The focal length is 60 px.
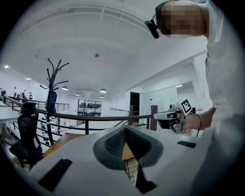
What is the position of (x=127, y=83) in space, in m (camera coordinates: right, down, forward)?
(0.236, -0.772, 3.146)

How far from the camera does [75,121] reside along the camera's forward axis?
5.480 m

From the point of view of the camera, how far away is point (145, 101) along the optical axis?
14.449 feet

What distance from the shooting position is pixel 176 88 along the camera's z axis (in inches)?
93.77

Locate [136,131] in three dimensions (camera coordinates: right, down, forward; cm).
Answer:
(2.1, 5.6, 8.6)

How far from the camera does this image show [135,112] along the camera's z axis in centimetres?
444.3

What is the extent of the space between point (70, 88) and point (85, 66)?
4219 millimetres

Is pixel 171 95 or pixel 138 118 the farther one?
pixel 171 95

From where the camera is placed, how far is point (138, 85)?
2.458 metres

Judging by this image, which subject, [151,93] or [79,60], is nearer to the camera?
[79,60]

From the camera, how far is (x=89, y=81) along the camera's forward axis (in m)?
4.809

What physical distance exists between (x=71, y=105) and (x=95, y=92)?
131.04 inches

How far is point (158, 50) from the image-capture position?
1349 millimetres

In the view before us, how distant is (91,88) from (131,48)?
6001 millimetres

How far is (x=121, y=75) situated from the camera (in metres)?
4.094

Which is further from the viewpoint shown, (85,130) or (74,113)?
(74,113)

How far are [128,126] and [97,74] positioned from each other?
4.742 m
